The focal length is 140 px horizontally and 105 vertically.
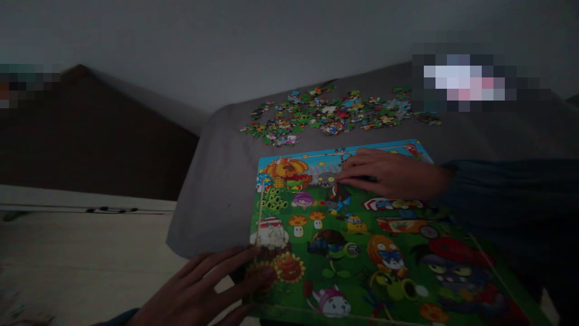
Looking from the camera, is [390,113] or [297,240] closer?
[297,240]

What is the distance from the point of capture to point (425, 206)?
0.636ft

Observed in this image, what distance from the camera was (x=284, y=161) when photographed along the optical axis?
0.972 feet

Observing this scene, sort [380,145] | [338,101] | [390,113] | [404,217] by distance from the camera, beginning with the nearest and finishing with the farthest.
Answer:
[404,217] → [380,145] → [390,113] → [338,101]

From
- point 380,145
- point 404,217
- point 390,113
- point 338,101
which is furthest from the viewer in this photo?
point 338,101

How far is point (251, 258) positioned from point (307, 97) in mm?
461

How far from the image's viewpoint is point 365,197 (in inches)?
8.82

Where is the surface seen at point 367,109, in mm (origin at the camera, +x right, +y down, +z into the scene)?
(157, -154, 308)

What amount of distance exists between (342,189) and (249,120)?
33.2 centimetres

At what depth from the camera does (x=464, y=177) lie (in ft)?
0.472

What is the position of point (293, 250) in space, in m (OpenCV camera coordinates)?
(-0.001, 0.165, 0.207)

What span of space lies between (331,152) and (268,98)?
29.6 cm

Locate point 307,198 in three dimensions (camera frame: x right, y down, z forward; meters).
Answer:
(0.023, 0.077, 0.245)

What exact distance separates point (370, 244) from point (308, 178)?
0.485 ft

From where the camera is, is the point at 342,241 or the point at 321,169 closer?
the point at 342,241

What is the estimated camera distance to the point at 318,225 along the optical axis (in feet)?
0.709

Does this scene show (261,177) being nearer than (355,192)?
No

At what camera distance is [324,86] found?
38.4 centimetres

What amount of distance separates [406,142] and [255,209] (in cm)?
30.7

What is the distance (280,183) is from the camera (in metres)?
0.273

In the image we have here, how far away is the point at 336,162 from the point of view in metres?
0.268

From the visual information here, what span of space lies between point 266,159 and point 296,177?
0.089 meters

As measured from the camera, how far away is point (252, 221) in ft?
0.800
